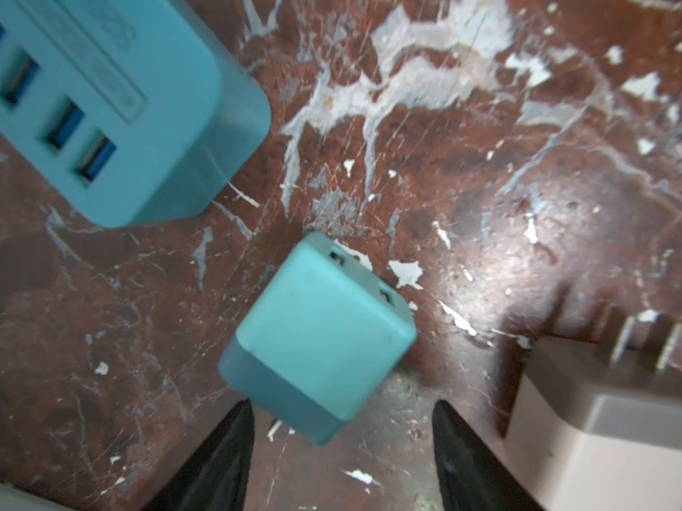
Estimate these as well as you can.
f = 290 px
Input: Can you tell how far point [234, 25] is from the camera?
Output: Around 8.6 centimetres.
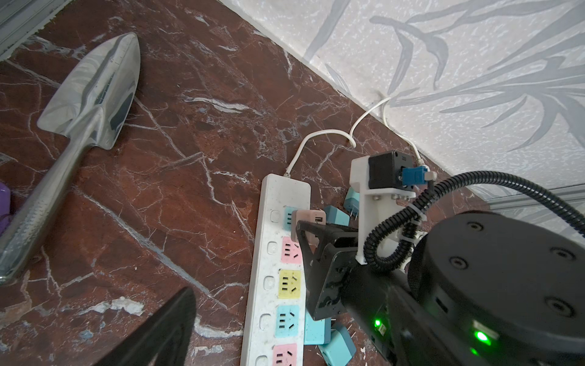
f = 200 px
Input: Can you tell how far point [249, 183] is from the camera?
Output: Around 32.8 centimetres.
